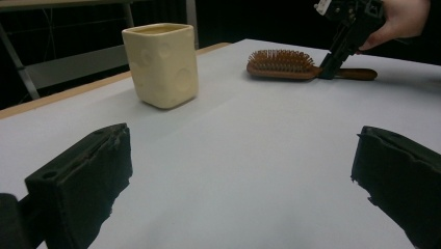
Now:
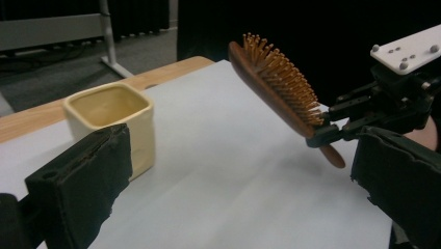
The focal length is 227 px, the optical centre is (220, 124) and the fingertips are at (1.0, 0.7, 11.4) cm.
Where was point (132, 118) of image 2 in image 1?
[178, 31]
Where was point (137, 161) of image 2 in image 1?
[183, 82]
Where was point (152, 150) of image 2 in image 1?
[195, 78]
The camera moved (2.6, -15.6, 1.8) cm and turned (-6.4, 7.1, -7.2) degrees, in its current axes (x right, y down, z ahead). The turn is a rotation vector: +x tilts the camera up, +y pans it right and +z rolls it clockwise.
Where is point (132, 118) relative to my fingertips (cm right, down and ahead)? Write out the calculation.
Same point in image 1: (178, 31)
Lens distortion: small
Without the rotation = (178, 31) rotated by (6.4, -7.1, 7.2) degrees = (160, -10)
Parallax in y = -10 - 118 = -128 px
Pixels from centre = -10 - 124 = -134 px
Depth = (focal length * move down - pixels from centre * move ahead) / parallax = (227 * (-15.6) - (-134) * 1.8) / (-128) = (-3541.2 - (-241.2)) / (-128) = -3300 / (-128) = 25.8 cm
Right of the camera = (x - centre x) * depth / focal length = (132 - 220) * 25.8 / 227 = -10.0 cm
Down from the camera = (y - centre y) * depth / focal length = (118 - 124) * 25.8 / 227 = -0.7 cm
Offset = (right, down, depth) - fingertips = (-10.0, -0.7, 25.8) - (1.0, 0.7, 11.4) = (-11.0, -1.4, 14.4) cm
Would the fingertips close on that exact spot? no
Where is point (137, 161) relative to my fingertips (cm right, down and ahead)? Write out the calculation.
Same point in image 1: (183, 82)
Lens distortion: small
Without the rotation = (183, 82) rotated by (6.4, -7.1, 7.2) degrees = (159, 47)
Parallax in y = 47 - 161 = -114 px
Pixels from centre = 47 - 124 = -77 px
Depth = (focal length * move down - pixels from centre * move ahead) / parallax = (227 * (-15.6) - (-77) * 1.8) / (-114) = (-3541.2 - (-138.6)) / (-114) = -3402.6 / (-114) = 29.8 cm
Right of the camera = (x - centre x) * depth / focal length = (137 - 220) * 29.8 / 227 = -10.9 cm
Down from the camera = (y - centre y) * depth / focal length = (161 - 124) * 29.8 / 227 = 4.9 cm
Offset = (right, down, depth) - fingertips = (-10.9, 4.9, 29.8) - (1.0, 0.7, 11.4) = (-11.9, 4.2, 18.4) cm
Would the fingertips close on that exact spot? no
